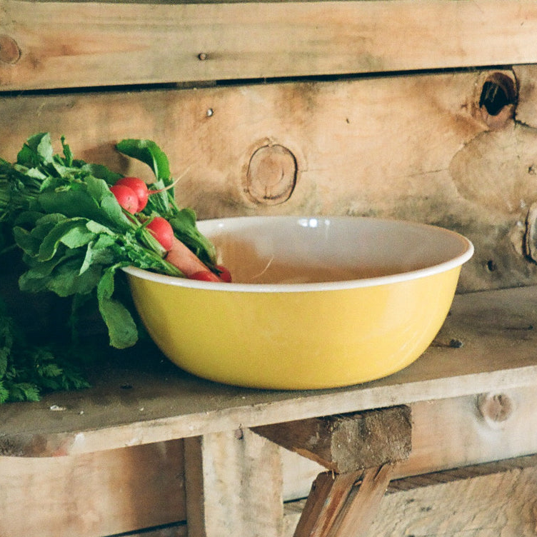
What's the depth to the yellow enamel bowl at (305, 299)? Around 97.2 cm
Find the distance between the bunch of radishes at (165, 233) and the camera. Around 105.1 cm
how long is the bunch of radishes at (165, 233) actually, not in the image Around 11.9 cm
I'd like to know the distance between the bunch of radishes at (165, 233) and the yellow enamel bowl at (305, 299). Around 14.7 cm
